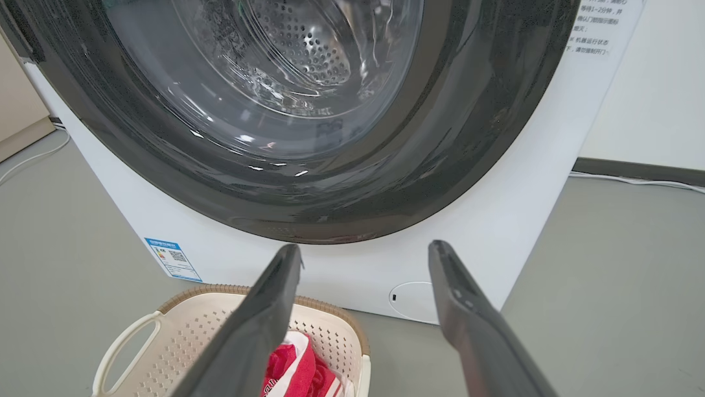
- Is pixel (241, 19) or is pixel (59, 321) the farther one from the camera? Answer in a sentence.
- It's pixel (59, 321).
- camera distance: pixel (676, 148) less than pixel (188, 120)? (yes/no)
- no
- I'm trying to figure out if pixel (175, 255) or pixel (175, 0) is closer to the camera. Which? Answer in a sentence.
- I'd say pixel (175, 0).
- What's the distance to pixel (48, 82) from the camera position? Tell me briefly.
- Somewhere near 372 millimetres.
